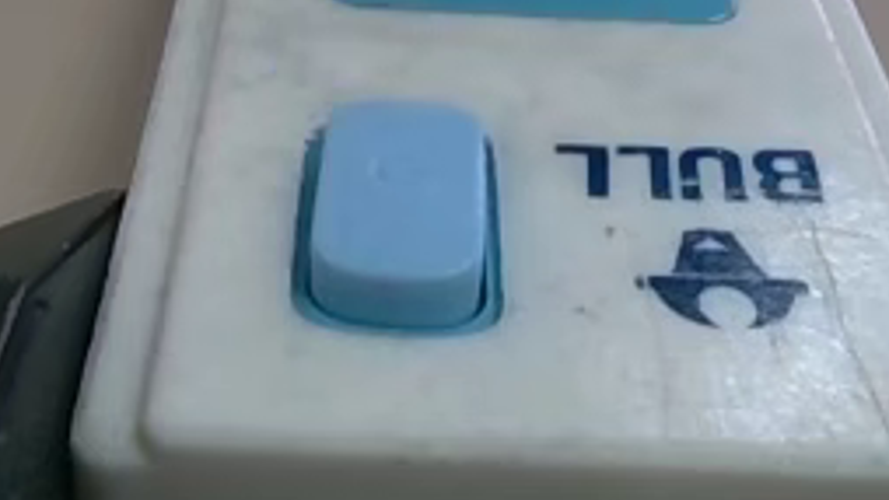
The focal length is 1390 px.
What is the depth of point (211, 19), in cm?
11.3
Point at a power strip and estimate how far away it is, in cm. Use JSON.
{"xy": [547, 365], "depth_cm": 8.4}
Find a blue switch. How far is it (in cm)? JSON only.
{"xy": [400, 218], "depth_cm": 8.8}
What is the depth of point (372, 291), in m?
0.085
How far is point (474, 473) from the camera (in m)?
0.079
